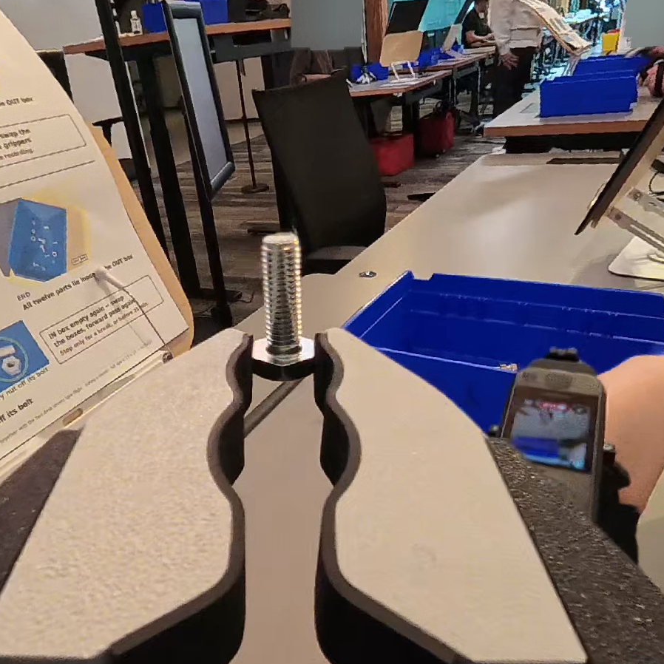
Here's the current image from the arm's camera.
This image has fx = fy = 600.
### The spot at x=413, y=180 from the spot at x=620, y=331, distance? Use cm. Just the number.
443.6

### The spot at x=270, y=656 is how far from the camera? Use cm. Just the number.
39.1

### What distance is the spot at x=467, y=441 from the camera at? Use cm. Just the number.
9.6

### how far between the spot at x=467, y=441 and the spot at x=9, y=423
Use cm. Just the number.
38.2

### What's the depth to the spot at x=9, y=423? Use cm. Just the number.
38.8

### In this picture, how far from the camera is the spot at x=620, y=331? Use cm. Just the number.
66.5

